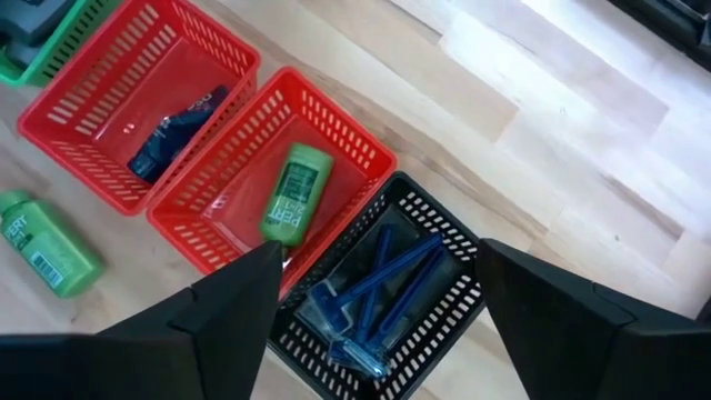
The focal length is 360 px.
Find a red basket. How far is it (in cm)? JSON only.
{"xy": [161, 55], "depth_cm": 32.0}
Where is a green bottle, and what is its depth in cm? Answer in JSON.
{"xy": [62, 260], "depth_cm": 28.1}
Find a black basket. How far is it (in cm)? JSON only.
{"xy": [430, 338], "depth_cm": 27.2}
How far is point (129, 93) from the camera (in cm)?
31.7
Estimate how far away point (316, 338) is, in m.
0.296
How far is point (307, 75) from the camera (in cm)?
32.8
